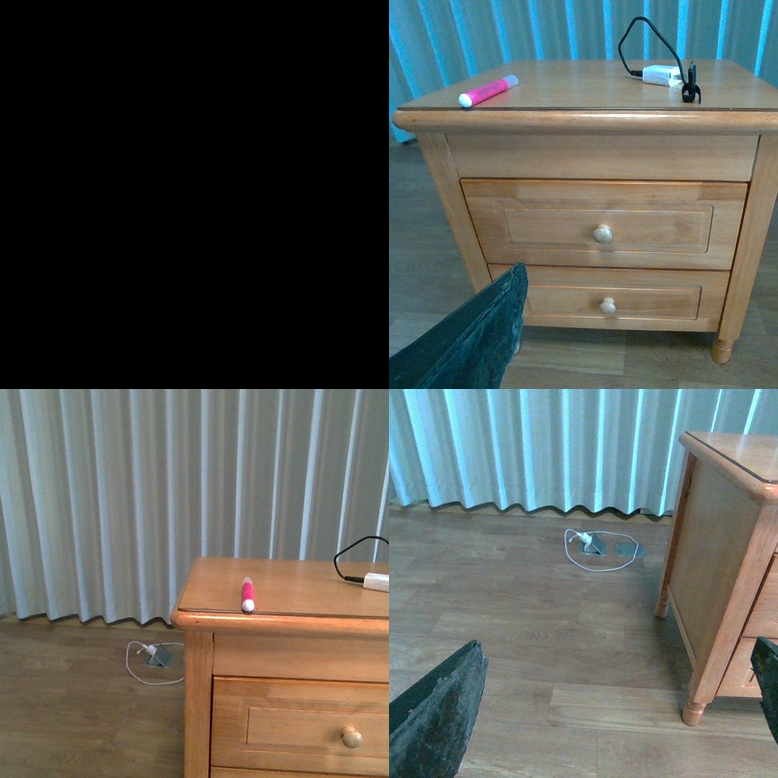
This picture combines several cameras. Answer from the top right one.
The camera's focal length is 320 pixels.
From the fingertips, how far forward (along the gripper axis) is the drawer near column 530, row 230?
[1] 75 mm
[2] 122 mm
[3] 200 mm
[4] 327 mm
4
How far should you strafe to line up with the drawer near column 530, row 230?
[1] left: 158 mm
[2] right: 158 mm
1
